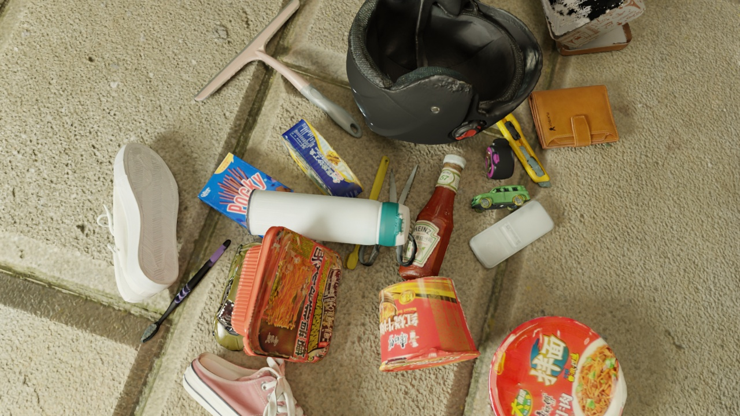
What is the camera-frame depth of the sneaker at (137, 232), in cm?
76.4
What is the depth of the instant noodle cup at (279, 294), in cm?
72.0
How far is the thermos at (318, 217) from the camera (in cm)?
74.9
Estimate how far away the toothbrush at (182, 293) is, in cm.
77.2
